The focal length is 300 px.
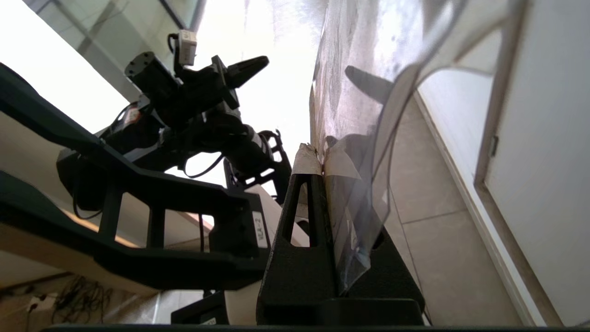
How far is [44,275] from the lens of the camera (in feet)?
5.748

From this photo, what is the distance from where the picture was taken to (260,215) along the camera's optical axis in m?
0.299

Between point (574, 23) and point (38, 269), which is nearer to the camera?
point (574, 23)

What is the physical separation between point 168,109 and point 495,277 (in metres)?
1.255

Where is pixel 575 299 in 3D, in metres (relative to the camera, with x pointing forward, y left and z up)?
(0.747, -0.684, -0.327)

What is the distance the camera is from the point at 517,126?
77.4 centimetres

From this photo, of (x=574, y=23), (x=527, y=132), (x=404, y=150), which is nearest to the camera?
(x=574, y=23)

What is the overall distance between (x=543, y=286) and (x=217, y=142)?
3.383ft

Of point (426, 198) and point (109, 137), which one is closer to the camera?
point (109, 137)

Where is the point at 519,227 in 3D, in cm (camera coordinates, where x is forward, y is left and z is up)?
(94.3, -69.5, -19.0)

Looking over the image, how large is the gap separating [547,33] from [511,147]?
0.356 meters

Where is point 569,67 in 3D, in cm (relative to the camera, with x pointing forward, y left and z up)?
(53.7, -48.3, 17.8)

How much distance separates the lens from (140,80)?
458 millimetres

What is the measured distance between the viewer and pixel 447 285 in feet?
3.845

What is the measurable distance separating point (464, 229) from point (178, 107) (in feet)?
4.050

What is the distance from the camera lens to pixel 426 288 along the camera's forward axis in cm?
118.9

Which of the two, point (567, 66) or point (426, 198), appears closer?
point (567, 66)

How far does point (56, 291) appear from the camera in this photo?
1687 mm

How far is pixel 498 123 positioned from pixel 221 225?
89.7 centimetres

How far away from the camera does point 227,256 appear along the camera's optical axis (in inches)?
9.47

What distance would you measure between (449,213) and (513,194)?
421 mm

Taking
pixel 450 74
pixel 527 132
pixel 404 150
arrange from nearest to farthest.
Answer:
pixel 527 132
pixel 450 74
pixel 404 150

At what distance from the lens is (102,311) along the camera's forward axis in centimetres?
151.8
